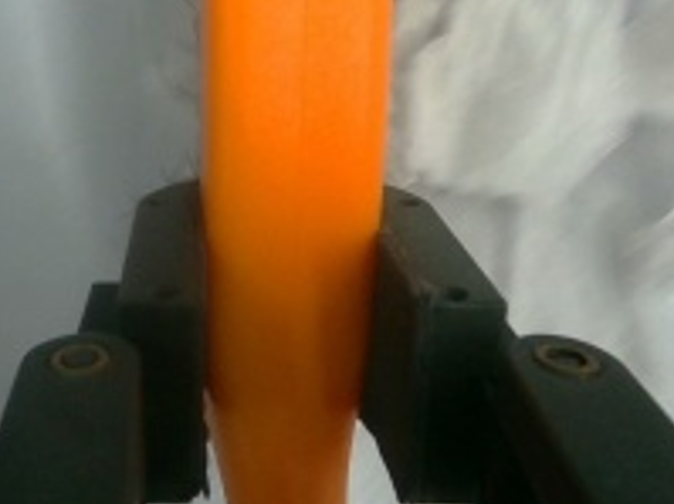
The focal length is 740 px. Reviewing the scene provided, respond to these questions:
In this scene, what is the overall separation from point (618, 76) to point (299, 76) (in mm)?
116

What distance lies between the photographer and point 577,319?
17.9 cm

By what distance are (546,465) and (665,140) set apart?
0.136 meters

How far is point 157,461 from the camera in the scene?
0.078 m

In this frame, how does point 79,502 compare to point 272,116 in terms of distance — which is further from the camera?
point 272,116

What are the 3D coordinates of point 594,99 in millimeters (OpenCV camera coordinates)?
(51, -31, 158)

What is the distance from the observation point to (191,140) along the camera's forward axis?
0.154 metres

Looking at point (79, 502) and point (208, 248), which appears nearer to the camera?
point (79, 502)

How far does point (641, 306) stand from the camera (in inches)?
7.19

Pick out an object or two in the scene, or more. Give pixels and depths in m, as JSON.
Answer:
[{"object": "hand brush", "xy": [296, 49], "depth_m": 0.084}]

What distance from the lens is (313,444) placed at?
0.316 feet

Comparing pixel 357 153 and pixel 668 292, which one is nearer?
pixel 357 153

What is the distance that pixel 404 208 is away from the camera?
0.335ft

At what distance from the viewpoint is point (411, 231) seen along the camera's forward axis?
0.308ft

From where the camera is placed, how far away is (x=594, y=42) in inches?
6.91

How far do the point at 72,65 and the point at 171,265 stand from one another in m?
0.086

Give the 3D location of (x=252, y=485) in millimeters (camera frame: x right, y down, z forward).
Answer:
(-11, 30, 97)

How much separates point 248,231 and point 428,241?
0.022 m
